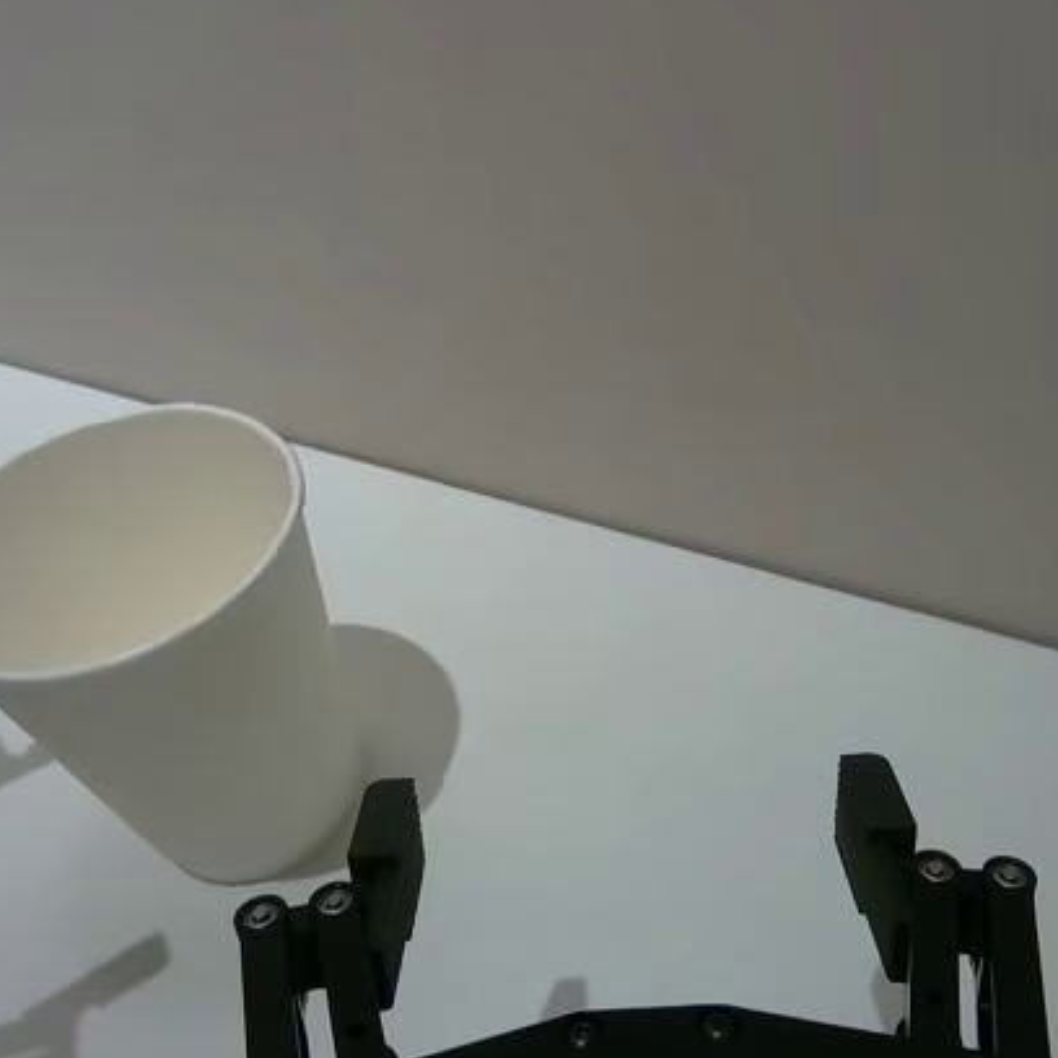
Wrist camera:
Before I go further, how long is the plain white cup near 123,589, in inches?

4.9 inches

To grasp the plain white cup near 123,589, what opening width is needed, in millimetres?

84 millimetres

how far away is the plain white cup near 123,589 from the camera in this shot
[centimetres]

27.6 centimetres

